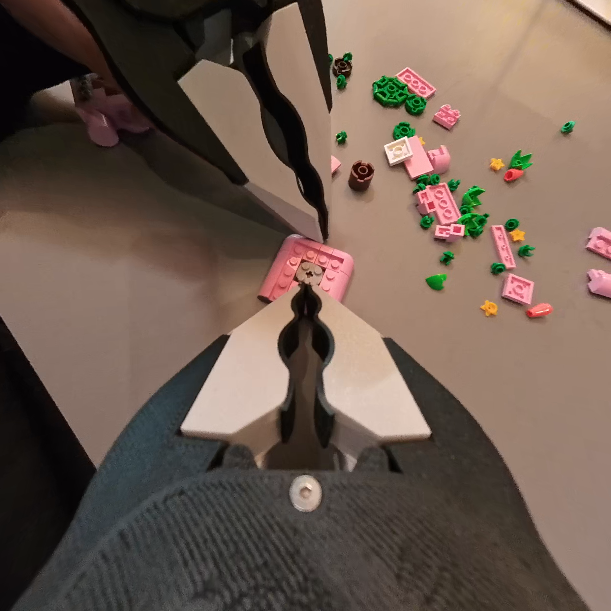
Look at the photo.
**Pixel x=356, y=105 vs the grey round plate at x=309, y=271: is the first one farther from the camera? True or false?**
true

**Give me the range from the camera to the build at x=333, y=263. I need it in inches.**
6.4 in

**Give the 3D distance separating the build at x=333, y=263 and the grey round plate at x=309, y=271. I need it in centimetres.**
1.5 cm

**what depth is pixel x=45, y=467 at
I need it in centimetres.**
12.8 cm

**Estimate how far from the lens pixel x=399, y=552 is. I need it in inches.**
1.7 in

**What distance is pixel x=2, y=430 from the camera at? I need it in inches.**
5.0 in

